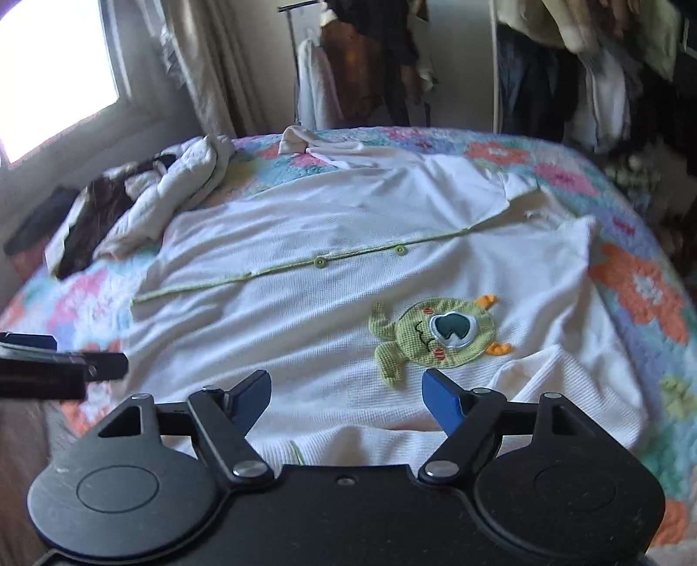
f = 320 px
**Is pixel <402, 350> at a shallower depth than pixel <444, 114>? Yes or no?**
Yes

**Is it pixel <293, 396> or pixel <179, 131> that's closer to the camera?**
Pixel <293, 396>

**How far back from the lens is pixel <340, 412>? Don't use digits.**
Two hundred sixty-nine millimetres

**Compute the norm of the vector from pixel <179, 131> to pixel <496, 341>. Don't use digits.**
One thousand seven hundred twenty-seven millimetres

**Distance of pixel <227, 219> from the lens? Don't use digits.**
Five hundred forty-two millimetres

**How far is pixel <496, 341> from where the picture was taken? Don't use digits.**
Two hundred ninety-three millimetres

